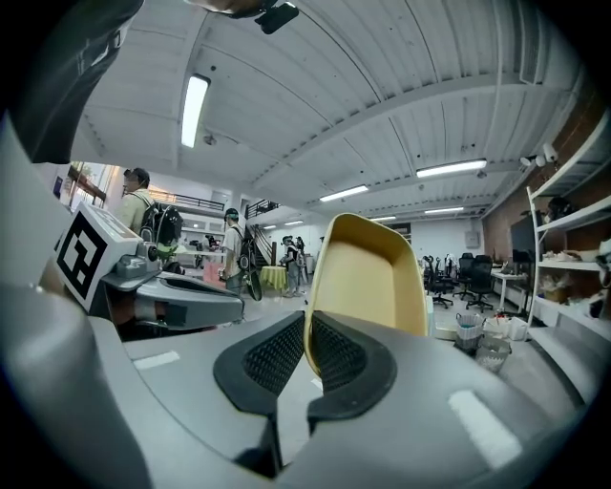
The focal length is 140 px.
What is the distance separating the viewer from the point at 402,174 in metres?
2.679

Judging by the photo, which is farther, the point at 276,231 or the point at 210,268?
the point at 276,231

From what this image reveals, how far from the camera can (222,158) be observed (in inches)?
98.03

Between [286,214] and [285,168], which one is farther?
[286,214]

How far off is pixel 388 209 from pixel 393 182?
2.033m

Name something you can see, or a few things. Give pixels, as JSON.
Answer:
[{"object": "beige container", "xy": [373, 278]}]

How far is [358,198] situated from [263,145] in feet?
10.465

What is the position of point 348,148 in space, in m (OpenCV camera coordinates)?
(0.736, -1.620, 2.192)

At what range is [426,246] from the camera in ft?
13.667

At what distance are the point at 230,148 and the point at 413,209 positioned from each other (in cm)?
537.0

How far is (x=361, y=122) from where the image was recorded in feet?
4.616

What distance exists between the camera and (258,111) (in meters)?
1.486

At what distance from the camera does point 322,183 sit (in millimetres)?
3583

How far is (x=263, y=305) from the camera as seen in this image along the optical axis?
9.367 ft

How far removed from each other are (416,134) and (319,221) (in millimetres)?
3893

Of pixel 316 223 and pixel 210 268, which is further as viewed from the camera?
pixel 316 223

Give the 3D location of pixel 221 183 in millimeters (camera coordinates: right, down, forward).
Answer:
(-2167, -1475, 3205)

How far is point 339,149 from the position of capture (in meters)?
2.249
